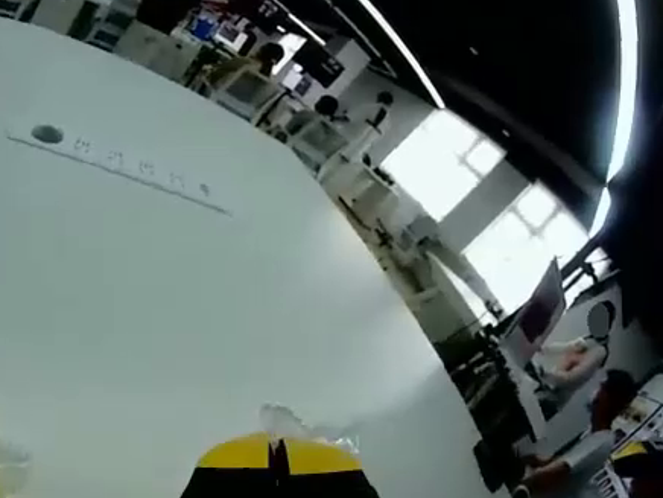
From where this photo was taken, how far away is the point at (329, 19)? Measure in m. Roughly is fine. 5.19 meters
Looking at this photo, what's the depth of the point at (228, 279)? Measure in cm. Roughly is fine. 30 centimeters
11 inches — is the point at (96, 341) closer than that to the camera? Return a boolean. true
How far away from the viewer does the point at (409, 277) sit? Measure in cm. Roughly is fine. 448 centimeters
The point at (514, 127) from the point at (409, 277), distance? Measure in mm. 2772 millimeters
